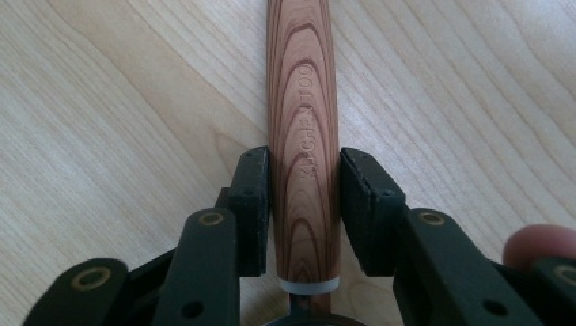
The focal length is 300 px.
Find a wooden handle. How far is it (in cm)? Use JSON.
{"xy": [303, 118], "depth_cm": 8.6}
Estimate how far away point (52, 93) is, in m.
0.108
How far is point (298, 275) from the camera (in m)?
0.084
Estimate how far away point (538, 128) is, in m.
0.113
